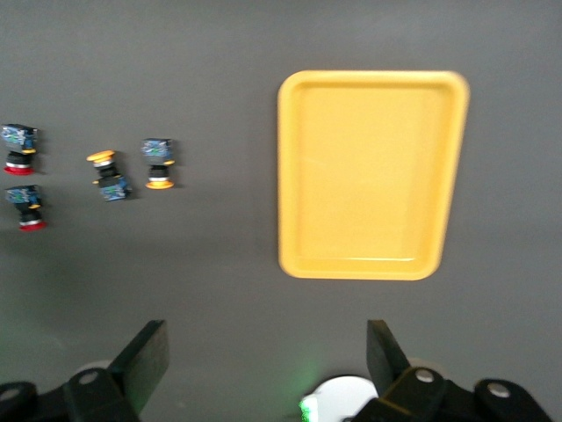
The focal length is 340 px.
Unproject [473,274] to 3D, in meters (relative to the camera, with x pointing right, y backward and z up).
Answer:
(0.338, -0.600, -0.111)

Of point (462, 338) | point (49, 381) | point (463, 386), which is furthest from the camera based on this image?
point (49, 381)

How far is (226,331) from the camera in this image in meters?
0.67

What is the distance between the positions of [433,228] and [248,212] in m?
0.31

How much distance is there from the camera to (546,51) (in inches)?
18.52

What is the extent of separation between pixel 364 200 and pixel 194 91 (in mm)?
319

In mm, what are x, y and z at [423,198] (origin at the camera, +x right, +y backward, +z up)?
(229, -555, 23)

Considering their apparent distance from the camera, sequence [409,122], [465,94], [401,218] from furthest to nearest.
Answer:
1. [401,218]
2. [409,122]
3. [465,94]

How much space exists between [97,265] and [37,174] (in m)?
0.19

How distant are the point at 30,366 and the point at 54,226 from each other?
1.189 feet

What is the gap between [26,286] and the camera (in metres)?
0.66

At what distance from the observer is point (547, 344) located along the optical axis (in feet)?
2.11

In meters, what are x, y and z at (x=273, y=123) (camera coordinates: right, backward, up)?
(-0.015, -0.526, 0.137)

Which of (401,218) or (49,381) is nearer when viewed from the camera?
(401,218)

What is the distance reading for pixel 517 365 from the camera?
666mm

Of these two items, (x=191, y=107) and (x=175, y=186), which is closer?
(x=191, y=107)

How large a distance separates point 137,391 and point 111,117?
1.696ft

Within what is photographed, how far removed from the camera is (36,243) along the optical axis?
62.7cm

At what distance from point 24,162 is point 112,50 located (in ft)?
0.77

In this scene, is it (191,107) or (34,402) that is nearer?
(34,402)

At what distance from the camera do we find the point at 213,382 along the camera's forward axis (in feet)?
2.38

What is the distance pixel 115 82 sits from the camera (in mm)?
518

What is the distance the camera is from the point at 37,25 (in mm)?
495
